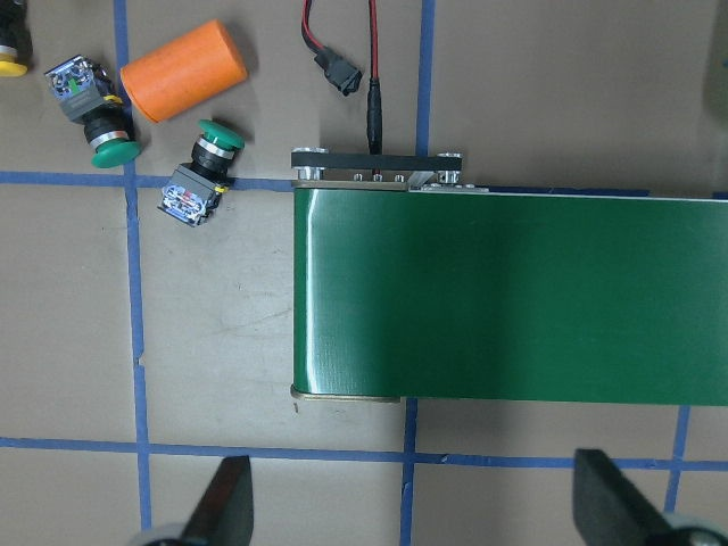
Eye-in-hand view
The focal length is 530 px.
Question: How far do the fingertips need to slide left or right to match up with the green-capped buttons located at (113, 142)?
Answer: 207 millimeters to the left

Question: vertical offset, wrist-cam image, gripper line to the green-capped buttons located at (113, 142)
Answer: 130 millimeters up

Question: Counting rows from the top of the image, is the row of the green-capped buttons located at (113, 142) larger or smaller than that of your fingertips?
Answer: smaller

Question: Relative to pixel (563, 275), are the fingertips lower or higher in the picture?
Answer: lower

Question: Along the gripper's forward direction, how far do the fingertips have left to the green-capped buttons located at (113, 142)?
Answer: 254 millimeters

